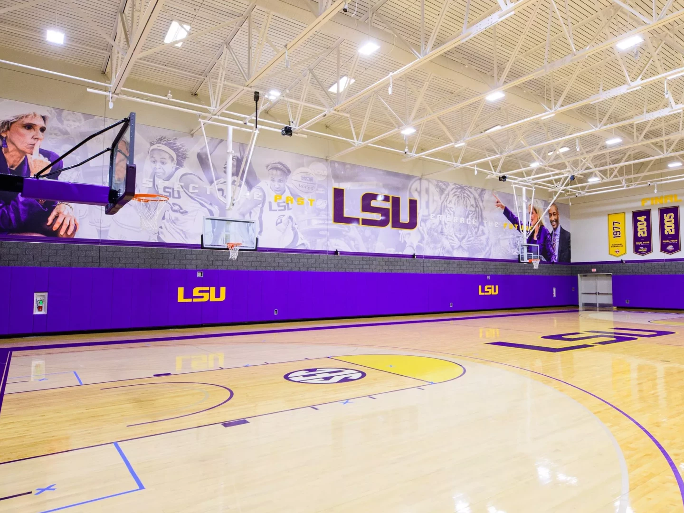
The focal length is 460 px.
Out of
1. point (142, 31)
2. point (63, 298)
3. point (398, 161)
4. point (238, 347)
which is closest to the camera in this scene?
point (142, 31)

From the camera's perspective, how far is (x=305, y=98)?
12.2m

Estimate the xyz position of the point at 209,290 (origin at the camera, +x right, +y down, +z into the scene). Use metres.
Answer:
(-3.61, 0.94, 12.57)

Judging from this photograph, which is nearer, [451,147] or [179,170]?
[179,170]

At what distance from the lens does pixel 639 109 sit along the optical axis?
1351 centimetres

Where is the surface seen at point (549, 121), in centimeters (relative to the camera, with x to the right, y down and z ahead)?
(653, -424, 1450)

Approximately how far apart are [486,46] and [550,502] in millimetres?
10108

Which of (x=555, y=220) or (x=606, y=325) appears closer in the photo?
(x=606, y=325)

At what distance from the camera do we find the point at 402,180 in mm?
16796

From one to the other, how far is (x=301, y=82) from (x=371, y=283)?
684 centimetres

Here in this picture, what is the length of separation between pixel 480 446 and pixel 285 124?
1210 centimetres

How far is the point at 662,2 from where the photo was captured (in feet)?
29.6

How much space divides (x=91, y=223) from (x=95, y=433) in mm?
8651

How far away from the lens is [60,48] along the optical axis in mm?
10296

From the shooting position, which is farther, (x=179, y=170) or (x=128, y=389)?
(x=179, y=170)

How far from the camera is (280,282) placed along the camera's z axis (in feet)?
45.0

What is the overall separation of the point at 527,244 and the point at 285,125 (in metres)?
11.4

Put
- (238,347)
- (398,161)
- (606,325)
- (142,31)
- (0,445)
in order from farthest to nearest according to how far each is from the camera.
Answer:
1. (398,161)
2. (606,325)
3. (238,347)
4. (142,31)
5. (0,445)

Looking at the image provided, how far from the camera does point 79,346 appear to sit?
8789mm

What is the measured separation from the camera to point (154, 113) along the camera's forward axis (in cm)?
1194

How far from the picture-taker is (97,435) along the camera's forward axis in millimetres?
3653

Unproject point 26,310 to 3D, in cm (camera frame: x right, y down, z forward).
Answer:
(-696, 120, 1016)

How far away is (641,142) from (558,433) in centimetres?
1266
